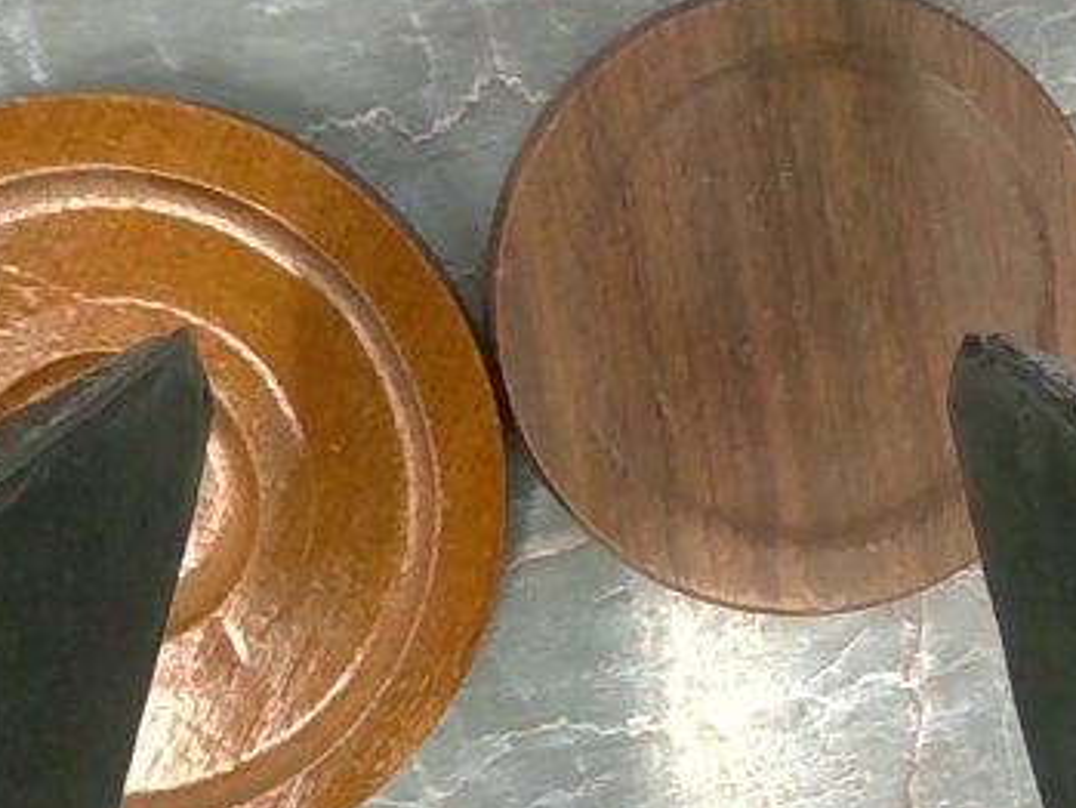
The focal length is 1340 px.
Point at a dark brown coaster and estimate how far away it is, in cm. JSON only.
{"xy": [800, 282], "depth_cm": 18.6}
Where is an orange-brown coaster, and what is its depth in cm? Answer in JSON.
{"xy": [343, 485], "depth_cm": 18.4}
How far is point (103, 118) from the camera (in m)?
0.178
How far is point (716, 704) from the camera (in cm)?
19.5
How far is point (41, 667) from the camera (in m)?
0.105
